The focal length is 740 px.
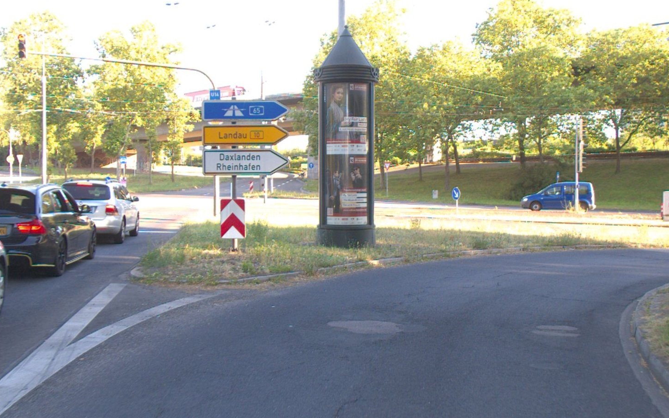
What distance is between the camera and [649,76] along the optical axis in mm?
66549

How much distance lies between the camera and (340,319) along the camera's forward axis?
30.7 ft

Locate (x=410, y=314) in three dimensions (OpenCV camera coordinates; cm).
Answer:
(102, 135, 1004)

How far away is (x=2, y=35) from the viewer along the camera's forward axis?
7532cm

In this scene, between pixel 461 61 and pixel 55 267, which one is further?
pixel 461 61

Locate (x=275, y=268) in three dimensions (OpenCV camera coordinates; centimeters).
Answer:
(-103, 100, 1296)

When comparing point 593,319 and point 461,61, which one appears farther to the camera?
point 461,61

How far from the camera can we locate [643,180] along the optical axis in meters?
67.9

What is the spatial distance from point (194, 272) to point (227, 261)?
1.87m

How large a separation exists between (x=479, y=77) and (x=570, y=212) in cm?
2194

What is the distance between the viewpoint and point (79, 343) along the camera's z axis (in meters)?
7.36

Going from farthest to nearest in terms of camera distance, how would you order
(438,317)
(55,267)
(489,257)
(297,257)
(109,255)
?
1. (489,257)
2. (109,255)
3. (297,257)
4. (55,267)
5. (438,317)

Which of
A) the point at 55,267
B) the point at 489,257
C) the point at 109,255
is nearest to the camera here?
the point at 55,267

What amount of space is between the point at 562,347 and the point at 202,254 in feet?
24.4

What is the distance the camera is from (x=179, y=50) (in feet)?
251

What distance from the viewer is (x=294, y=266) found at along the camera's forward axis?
45.4ft

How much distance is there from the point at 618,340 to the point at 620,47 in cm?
6895

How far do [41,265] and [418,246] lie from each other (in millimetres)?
10629

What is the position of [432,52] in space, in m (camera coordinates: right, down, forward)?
(8.75, -13.33, 66.52)

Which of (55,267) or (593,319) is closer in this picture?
(593,319)

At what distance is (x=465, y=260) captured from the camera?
18.5 meters

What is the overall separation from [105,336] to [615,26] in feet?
243

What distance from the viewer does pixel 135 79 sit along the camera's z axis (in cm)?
7506
